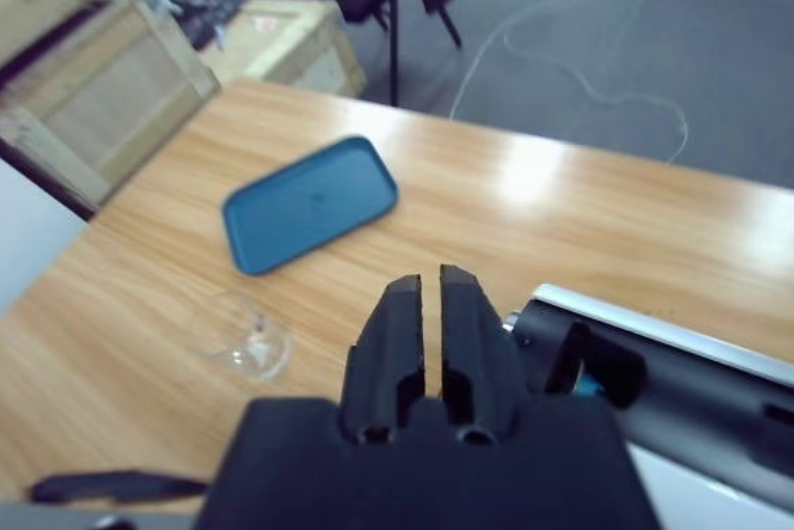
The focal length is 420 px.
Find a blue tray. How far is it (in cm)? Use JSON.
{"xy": [337, 189], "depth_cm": 58.3}
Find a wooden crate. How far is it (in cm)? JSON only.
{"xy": [87, 111], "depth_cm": 78.5}
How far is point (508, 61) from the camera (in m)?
1.897
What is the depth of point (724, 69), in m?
1.627
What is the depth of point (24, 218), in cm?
62.6
